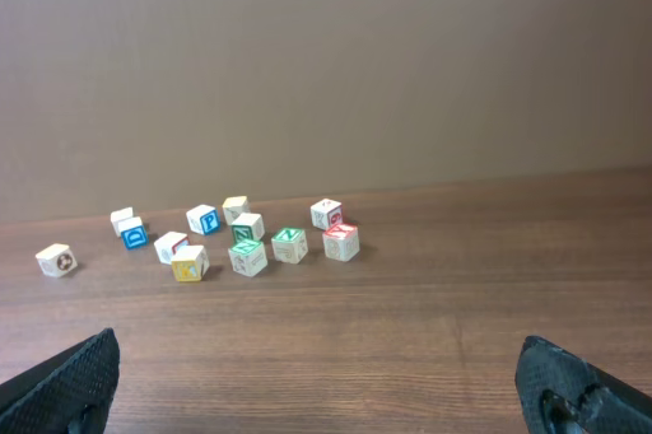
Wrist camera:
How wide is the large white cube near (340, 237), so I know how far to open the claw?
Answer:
3.9 centimeters
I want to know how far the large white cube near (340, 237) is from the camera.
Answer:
46.0 centimeters
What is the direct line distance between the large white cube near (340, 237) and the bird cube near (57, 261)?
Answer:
36.2 centimeters
